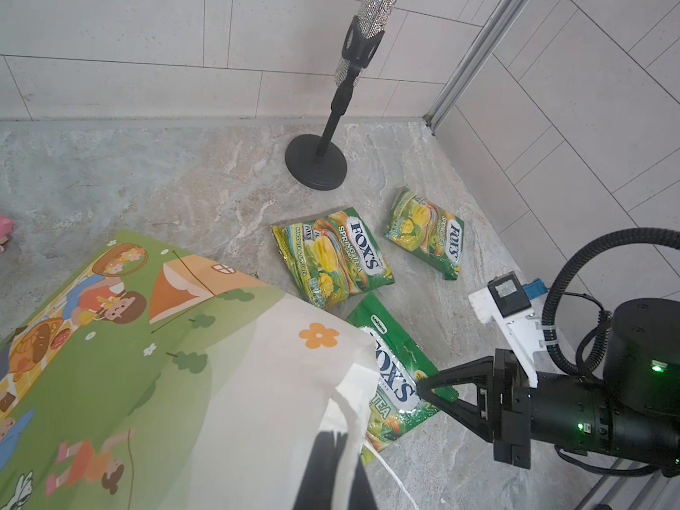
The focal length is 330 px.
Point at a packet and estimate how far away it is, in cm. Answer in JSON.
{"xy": [330, 251], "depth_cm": 47.7}
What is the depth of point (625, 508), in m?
0.456
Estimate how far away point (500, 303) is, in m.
0.304
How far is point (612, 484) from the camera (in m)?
0.469
